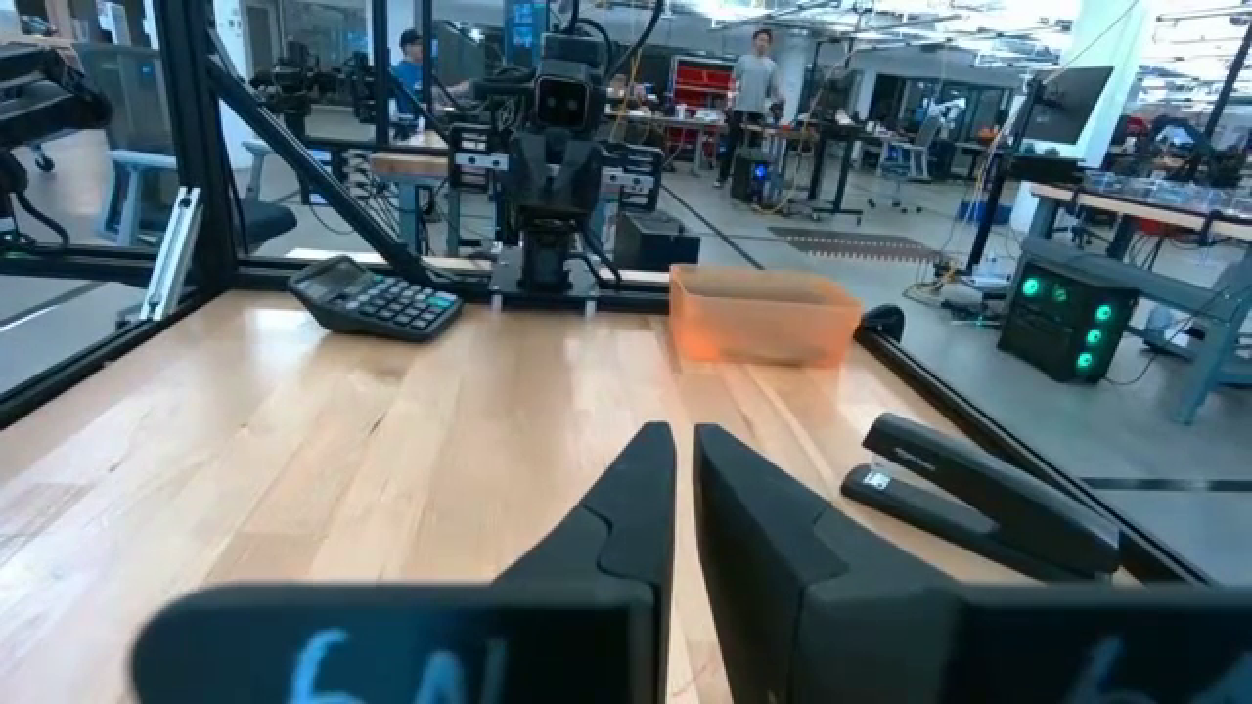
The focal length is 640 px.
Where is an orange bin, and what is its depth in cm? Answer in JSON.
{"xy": [750, 315], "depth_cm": 64.5}
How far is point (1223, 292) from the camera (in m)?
2.70
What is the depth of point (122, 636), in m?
0.28
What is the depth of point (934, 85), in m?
4.99
